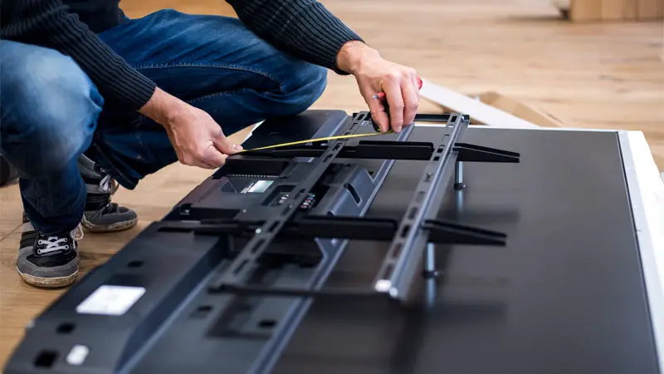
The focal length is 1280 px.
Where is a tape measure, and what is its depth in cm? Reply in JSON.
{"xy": [334, 138], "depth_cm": 253.4}
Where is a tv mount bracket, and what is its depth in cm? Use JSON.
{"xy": [358, 227], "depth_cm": 207.2}
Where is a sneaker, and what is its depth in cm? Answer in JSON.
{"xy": [102, 202], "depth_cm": 308.9}
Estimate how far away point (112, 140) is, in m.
2.83
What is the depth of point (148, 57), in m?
2.83
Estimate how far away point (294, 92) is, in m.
2.93
